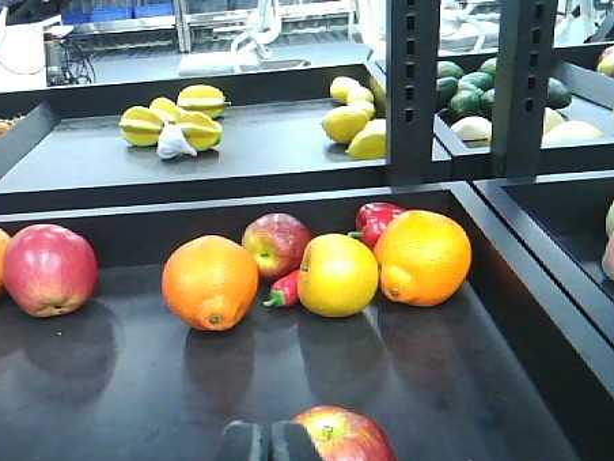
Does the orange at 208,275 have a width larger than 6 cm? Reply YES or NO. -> YES
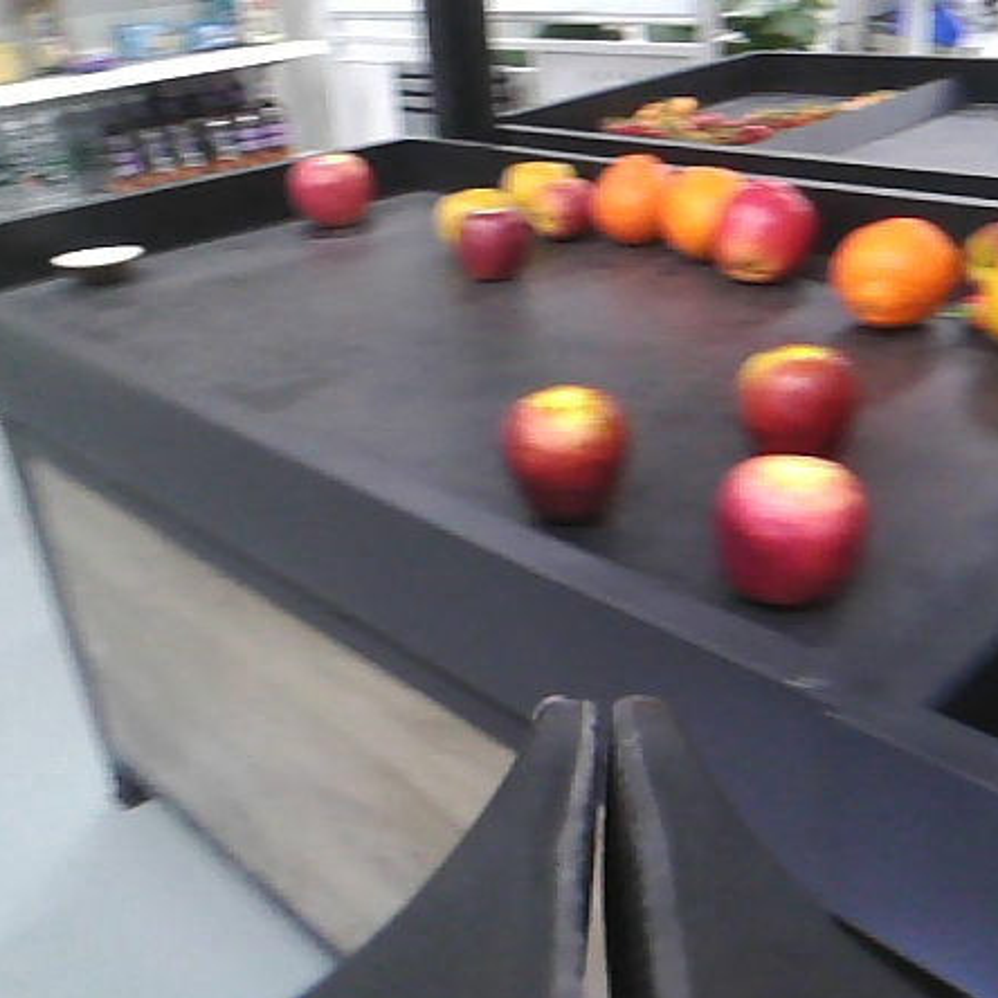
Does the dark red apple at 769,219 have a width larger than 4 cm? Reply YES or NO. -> YES
